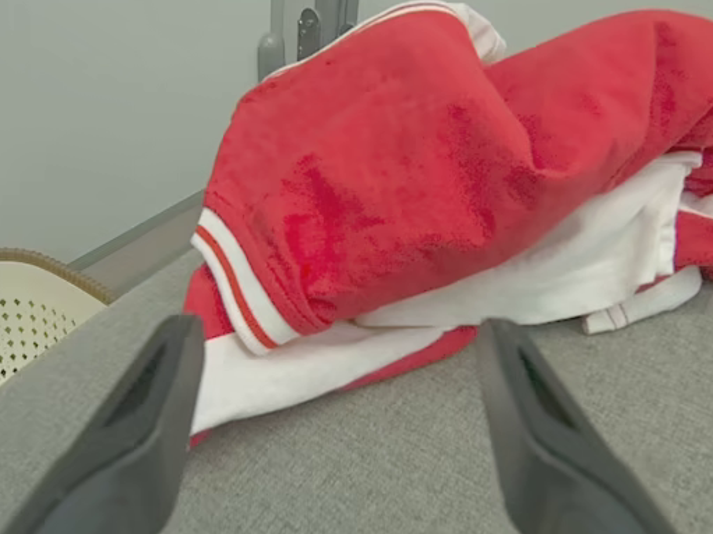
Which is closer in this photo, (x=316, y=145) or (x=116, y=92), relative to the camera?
(x=316, y=145)

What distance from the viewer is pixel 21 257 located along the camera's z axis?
24.74 inches

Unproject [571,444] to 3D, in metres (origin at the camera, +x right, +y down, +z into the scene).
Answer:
(0.025, 0.020, 0.079)

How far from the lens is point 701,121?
0.804 feet

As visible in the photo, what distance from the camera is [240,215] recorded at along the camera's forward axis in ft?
0.766

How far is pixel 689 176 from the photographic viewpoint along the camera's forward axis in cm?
27.8

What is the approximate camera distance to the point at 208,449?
21.7cm

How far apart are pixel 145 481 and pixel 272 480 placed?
137 millimetres

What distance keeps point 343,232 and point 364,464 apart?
0.074 m

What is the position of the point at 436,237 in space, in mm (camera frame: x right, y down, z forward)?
(23, -8, 199)

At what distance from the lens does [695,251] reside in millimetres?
259

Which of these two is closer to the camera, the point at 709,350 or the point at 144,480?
the point at 144,480

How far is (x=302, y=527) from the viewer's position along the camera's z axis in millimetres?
197

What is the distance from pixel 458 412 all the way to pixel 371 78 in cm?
11.8

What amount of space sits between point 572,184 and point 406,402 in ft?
0.296

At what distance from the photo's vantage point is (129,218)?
0.789 meters

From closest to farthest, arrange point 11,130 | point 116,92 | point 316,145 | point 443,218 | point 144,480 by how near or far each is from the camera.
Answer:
point 144,480
point 443,218
point 316,145
point 11,130
point 116,92

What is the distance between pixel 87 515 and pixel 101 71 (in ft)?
2.225

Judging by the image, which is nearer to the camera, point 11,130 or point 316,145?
point 316,145

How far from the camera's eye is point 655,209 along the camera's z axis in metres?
0.250

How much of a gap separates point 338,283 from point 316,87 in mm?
90

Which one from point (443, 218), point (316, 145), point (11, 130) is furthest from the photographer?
point (11, 130)

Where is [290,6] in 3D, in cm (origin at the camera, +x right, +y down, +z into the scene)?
(-8.9, -34.9, 92.2)
